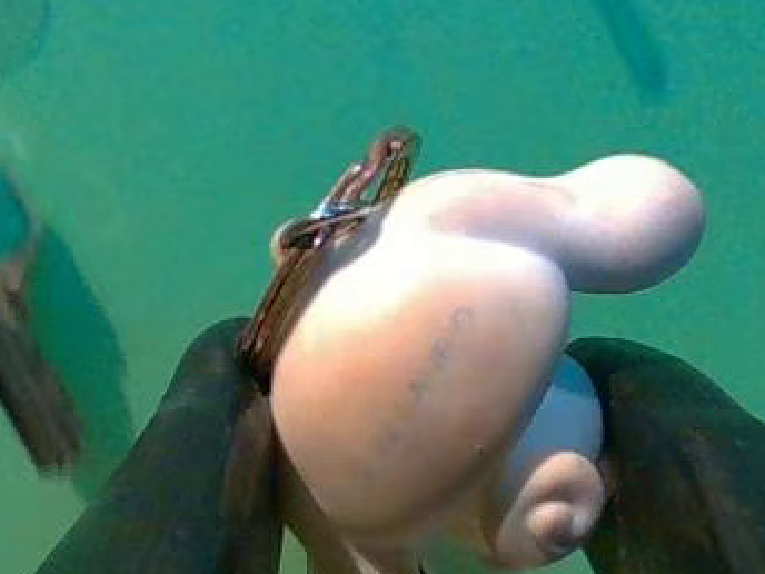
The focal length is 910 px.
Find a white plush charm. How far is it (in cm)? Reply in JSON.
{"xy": [434, 412], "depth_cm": 7.5}
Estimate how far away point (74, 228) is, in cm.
15.4
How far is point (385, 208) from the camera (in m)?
0.08
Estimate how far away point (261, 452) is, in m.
0.08
